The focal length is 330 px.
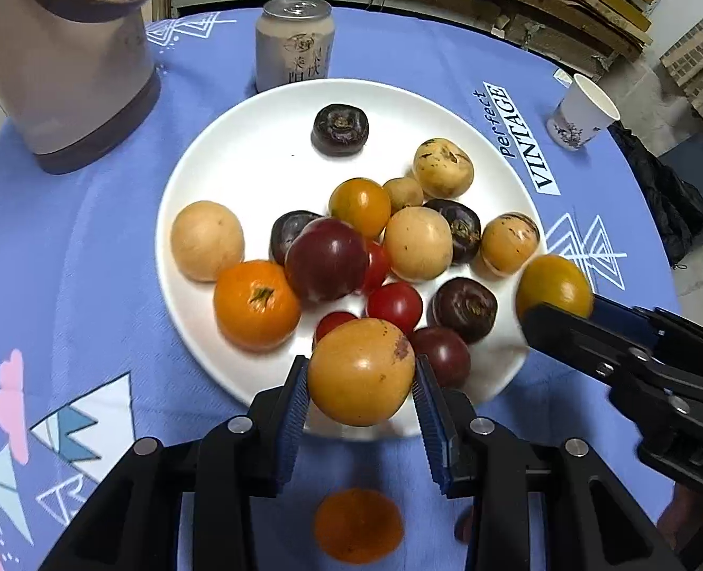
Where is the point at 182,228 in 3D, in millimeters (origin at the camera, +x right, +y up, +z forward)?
(-90, 30, 156)

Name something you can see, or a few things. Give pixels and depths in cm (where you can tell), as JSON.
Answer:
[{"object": "white plate", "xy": [234, 144], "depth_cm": 20.7}, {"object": "orange fruit", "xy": [358, 525], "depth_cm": 13.3}, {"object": "yellow-brown fruit", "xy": [361, 371], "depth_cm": 10.2}, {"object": "blue patterned tablecloth", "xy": [70, 239]}, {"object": "dark red plum", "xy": [327, 266], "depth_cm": 14.4}, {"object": "orange tangerine", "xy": [255, 303], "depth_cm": 14.8}]

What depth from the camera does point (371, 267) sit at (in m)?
0.179

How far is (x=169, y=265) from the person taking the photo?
160mm

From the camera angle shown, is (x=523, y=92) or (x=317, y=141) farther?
(x=523, y=92)

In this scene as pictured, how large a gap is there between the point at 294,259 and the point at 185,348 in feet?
0.314

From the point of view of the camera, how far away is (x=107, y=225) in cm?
19.3

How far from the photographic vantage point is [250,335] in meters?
0.152

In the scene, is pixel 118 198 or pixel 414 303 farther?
pixel 118 198

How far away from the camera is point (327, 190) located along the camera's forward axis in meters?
0.224

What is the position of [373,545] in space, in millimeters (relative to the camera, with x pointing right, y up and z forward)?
(10, -134, 128)

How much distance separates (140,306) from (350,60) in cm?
31.1

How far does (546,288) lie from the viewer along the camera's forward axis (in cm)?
11.5

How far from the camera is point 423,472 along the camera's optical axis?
0.576ft

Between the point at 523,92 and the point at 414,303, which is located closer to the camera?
the point at 414,303

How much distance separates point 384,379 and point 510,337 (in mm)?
125

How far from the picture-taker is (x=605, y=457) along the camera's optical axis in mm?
195

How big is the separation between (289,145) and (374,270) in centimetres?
12.6
